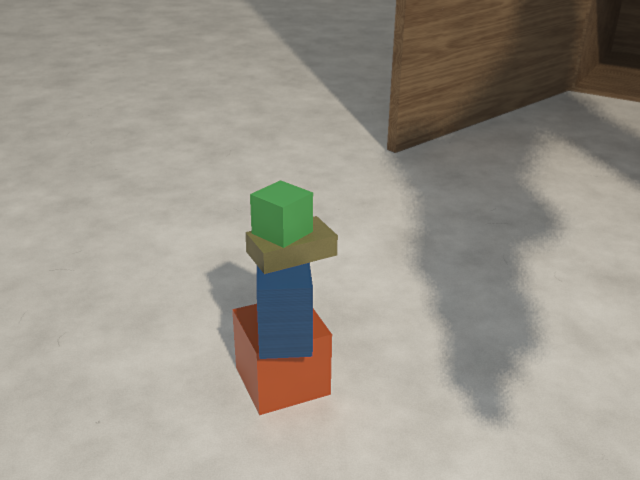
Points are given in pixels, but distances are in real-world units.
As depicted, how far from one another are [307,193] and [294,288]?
0.183 feet

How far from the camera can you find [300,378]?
0.427 meters

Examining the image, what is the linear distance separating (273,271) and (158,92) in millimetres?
692

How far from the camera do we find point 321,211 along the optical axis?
2.211 ft

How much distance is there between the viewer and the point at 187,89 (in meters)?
1.019

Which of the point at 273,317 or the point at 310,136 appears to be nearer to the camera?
the point at 273,317

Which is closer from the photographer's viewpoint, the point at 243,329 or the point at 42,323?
the point at 243,329

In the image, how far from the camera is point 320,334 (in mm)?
420

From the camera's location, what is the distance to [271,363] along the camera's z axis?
411 millimetres

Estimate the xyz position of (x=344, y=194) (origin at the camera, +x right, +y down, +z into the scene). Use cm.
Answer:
(2.6, -4.7, 70.8)

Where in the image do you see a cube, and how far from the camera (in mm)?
(281,213), 377 mm

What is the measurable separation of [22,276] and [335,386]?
0.290 metres

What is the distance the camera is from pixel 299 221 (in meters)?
0.391

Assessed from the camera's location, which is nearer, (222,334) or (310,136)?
(222,334)

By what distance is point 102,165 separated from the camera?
0.768 metres

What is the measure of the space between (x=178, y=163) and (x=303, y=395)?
0.416m

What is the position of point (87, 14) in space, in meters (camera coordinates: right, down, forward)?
(-0.509, -0.494, 1.487)

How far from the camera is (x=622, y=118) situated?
92.5cm
